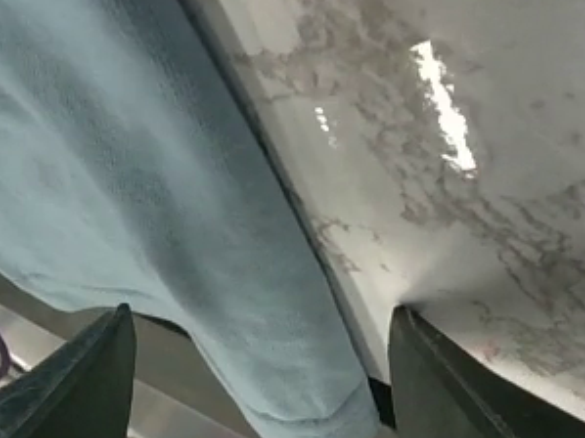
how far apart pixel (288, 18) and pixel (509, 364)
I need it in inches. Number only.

3.2

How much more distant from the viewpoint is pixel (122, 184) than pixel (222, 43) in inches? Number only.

1.2

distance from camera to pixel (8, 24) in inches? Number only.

4.6

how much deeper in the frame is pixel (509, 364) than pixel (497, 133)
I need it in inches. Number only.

2.1

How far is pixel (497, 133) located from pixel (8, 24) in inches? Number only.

3.0

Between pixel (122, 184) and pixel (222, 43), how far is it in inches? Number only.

1.6

